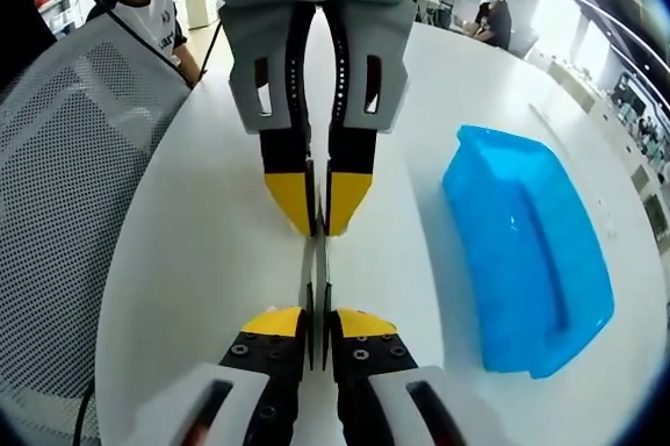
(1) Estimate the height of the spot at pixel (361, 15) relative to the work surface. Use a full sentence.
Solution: The spot at pixel (361, 15) is 0.118 meters above the work surface.
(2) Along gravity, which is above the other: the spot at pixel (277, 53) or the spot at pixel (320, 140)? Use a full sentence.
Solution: Of the spot at pixel (277, 53) and the spot at pixel (320, 140), the spot at pixel (277, 53) is higher.
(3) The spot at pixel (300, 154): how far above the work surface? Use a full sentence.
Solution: The spot at pixel (300, 154) is 0.057 meters above the work surface.
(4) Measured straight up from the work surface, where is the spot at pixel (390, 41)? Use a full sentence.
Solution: Measured up from the work surface, the spot at pixel (390, 41) is at 0.109 meters.
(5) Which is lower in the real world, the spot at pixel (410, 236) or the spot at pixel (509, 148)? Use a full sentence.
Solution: Of the spot at pixel (410, 236) and the spot at pixel (509, 148), the spot at pixel (410, 236) is lower.
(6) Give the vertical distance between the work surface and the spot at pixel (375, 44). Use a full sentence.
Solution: Relative to the work surface, the height of the spot at pixel (375, 44) is 0.106 meters.
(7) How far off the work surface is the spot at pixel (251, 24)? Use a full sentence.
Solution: Relative to the work surface, the height of the spot at pixel (251, 24) is 0.113 meters.
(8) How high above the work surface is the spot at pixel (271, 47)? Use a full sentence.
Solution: The spot at pixel (271, 47) is 0.102 meters above the work surface.
